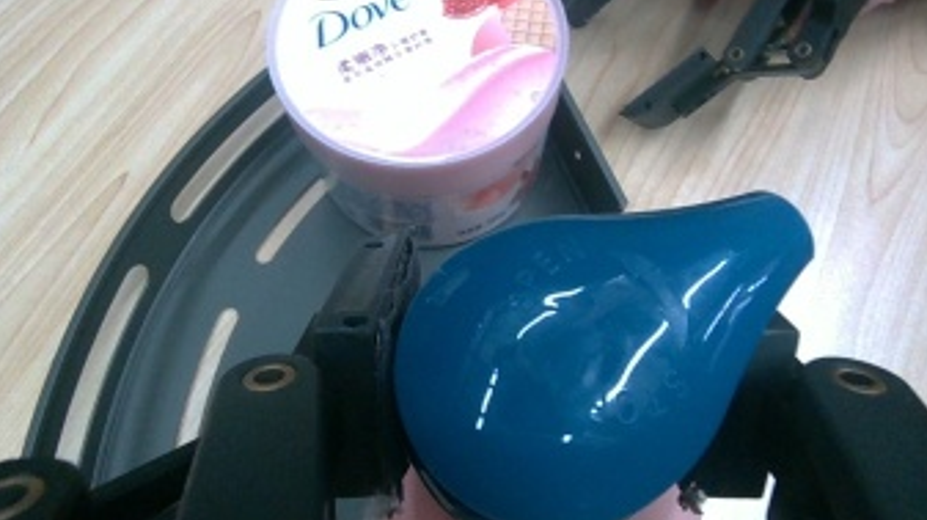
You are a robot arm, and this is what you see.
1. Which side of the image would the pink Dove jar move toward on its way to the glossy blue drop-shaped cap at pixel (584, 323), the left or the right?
Right
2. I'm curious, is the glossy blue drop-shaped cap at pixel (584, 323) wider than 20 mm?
Yep
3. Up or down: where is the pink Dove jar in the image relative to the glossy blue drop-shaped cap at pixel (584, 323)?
Up
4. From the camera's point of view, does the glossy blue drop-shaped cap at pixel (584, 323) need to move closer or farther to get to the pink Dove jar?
Farther
